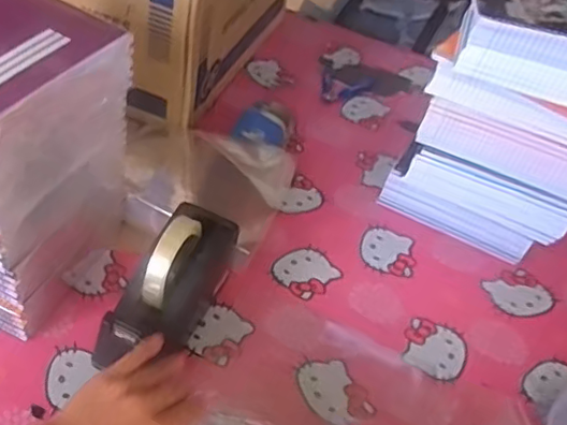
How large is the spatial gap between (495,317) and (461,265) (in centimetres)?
8.6

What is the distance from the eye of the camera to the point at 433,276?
861 millimetres

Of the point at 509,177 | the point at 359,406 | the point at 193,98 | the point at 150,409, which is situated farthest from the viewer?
the point at 193,98

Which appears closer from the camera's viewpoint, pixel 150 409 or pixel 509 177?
pixel 150 409

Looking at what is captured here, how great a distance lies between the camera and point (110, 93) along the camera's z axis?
601mm

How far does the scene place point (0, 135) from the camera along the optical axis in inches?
18.86

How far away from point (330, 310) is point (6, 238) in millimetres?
398

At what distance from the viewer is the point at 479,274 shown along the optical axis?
0.88 meters

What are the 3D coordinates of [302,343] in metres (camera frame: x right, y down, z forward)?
(0.020, 0.155, 0.734)

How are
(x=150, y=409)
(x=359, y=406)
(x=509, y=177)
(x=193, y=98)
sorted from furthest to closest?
(x=193, y=98)
(x=509, y=177)
(x=359, y=406)
(x=150, y=409)

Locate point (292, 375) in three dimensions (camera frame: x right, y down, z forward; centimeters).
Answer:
(0.9, 18.3, 69.9)

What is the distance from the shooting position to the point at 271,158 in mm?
913

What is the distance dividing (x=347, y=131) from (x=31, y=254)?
59.8cm

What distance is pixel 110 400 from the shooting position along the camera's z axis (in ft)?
1.51

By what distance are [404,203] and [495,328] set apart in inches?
8.20

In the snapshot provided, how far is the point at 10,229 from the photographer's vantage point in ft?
1.82

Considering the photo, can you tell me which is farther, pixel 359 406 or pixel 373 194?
pixel 373 194

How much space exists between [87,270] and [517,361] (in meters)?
0.53

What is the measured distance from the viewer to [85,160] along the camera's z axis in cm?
63.2

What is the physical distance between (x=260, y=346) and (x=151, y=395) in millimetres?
249

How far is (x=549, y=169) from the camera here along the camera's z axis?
0.82m

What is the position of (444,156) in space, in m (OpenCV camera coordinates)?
(0.195, -0.065, 0.861)

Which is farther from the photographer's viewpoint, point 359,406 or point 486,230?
point 486,230
